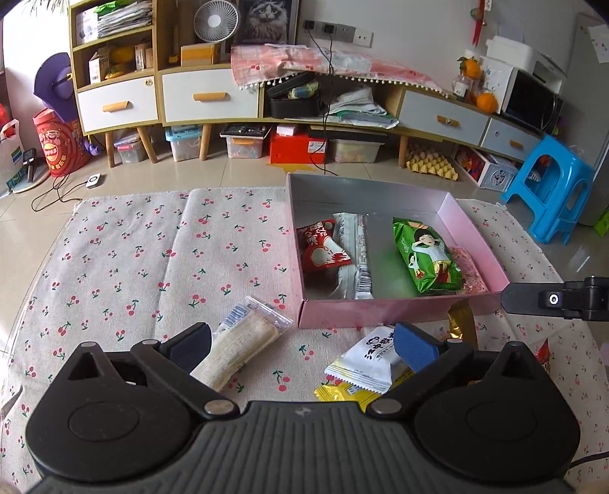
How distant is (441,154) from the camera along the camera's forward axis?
1.326 metres

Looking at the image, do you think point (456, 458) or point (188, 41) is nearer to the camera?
point (456, 458)

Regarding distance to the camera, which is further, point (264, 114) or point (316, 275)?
point (264, 114)

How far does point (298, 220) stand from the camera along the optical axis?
34.8 cm

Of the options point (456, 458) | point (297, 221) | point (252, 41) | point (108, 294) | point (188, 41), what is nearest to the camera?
point (456, 458)

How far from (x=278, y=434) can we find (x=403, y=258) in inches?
12.05

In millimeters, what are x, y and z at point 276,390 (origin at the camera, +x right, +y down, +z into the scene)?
(-20, 104, 206)

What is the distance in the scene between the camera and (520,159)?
3.626 ft

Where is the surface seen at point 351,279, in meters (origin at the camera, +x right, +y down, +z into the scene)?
(0.045, 0.019, 0.257)

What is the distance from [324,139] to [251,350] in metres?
0.982

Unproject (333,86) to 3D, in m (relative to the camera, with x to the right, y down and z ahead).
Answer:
(0.126, -0.683, 0.975)

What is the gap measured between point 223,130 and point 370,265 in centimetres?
90.9

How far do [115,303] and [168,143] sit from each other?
1.071 metres

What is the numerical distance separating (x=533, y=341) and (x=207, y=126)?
1134mm

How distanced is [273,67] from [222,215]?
2.453 ft

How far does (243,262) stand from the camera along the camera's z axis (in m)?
0.294

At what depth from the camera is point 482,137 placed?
1.037 metres

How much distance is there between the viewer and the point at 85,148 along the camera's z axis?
3.107 feet

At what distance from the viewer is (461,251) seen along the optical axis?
31.6 cm

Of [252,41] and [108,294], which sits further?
[252,41]

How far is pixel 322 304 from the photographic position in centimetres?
22.0

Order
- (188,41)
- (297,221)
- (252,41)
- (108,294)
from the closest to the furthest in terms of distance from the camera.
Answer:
(108,294) → (297,221) → (188,41) → (252,41)

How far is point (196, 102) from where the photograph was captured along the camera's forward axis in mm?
854
